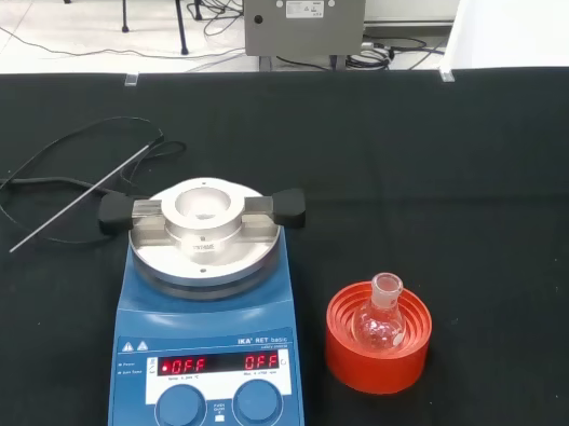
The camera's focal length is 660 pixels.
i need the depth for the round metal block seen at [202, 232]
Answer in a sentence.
From the viewpoint of this photo, the round metal block seen at [202, 232] is 58.5cm away.
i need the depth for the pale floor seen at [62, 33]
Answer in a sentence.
From the viewpoint of this photo, the pale floor seen at [62, 33] is 286.5cm away.
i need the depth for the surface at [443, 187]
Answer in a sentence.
From the viewpoint of this photo, the surface at [443, 187] is 83.0cm away.
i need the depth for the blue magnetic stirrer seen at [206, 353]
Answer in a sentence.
From the viewpoint of this photo, the blue magnetic stirrer seen at [206, 353] is 55.9cm away.
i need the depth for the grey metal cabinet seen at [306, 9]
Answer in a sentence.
From the viewpoint of this photo, the grey metal cabinet seen at [306, 9] is 236.9cm away.
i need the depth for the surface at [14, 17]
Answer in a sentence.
From the viewpoint of this photo, the surface at [14, 17] is 298.7cm away.
